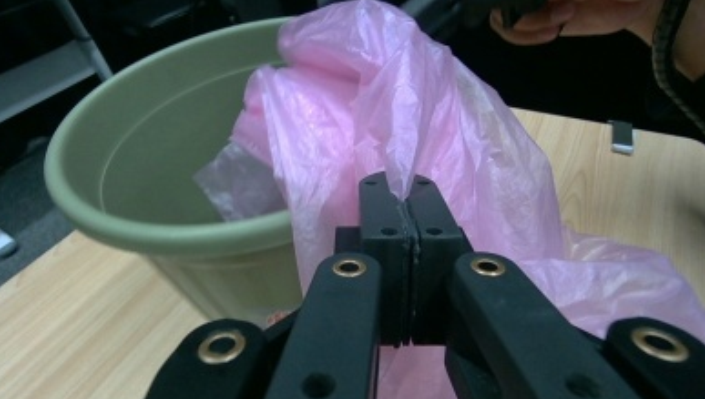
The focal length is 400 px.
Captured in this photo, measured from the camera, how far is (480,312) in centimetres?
6.4

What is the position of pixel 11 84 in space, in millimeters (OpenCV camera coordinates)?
(-1352, -456, 1596)

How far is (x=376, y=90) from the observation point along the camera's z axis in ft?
0.412

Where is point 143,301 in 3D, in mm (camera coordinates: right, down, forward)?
(-195, 95, 371)

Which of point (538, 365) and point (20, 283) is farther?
point (20, 283)

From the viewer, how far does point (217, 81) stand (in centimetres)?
30.4

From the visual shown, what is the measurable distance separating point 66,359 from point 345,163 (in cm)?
35.0

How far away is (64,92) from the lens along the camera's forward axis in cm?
190.5

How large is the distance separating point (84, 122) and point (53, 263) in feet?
0.909

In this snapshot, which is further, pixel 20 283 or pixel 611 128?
pixel 611 128

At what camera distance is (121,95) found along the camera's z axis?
0.256 meters

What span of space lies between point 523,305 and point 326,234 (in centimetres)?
7.3

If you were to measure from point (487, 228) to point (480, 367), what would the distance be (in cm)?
6.5

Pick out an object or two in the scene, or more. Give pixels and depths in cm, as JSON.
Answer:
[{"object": "pink plastic bag", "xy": [414, 119], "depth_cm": 11.7}]

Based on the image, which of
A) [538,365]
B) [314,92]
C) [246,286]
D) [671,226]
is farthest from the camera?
[671,226]

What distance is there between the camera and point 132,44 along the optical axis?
181.6 cm

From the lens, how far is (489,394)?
66mm

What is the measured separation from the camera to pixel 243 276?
174 millimetres
